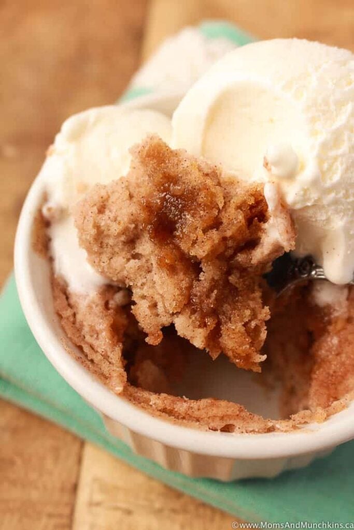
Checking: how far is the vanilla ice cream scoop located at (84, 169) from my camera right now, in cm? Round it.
approximately 19 centimetres
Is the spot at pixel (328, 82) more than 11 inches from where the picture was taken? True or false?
false
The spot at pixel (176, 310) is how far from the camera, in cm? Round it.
approximately 17 centimetres
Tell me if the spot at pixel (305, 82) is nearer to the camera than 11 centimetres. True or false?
false
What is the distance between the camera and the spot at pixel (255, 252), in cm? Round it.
approximately 18 centimetres
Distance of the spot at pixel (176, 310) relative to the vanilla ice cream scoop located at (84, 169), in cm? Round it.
approximately 4 centimetres
